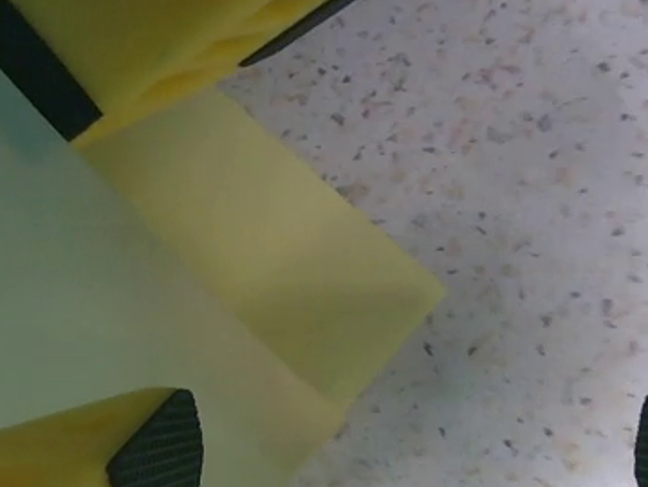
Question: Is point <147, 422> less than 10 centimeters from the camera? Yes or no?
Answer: Yes.

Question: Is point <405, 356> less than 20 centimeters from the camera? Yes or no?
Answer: Yes.

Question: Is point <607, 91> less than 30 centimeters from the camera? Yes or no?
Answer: Yes.

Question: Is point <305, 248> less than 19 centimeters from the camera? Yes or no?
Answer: Yes.

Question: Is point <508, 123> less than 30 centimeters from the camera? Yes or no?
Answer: Yes.

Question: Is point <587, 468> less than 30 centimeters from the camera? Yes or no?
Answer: Yes.

